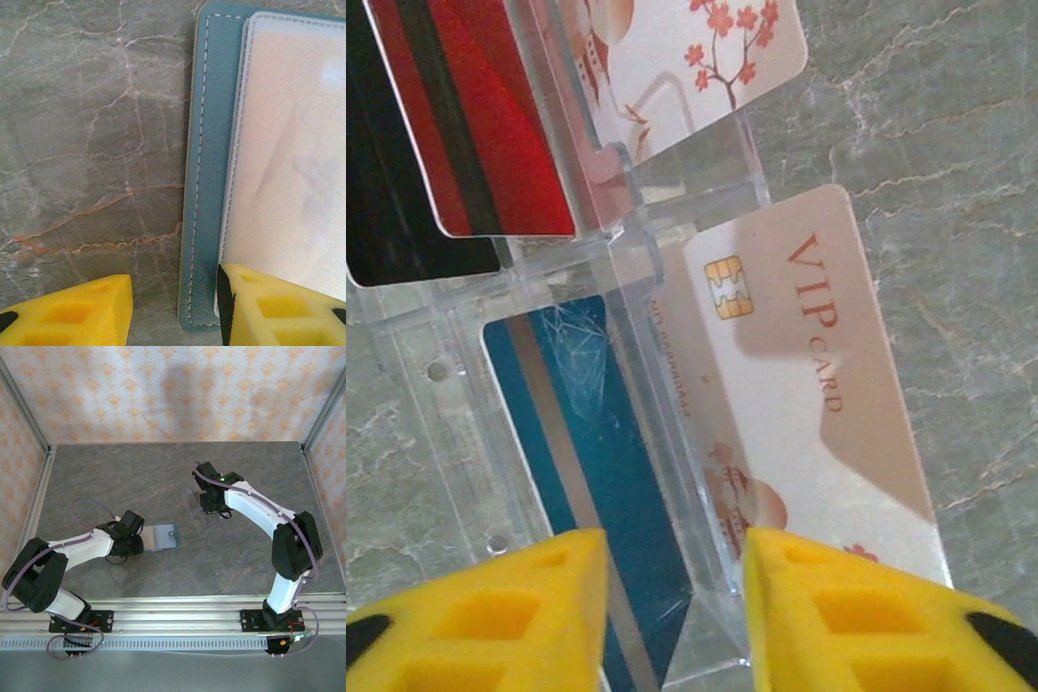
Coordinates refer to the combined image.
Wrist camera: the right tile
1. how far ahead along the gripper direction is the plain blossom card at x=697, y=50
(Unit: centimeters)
Approximately 3.2cm.
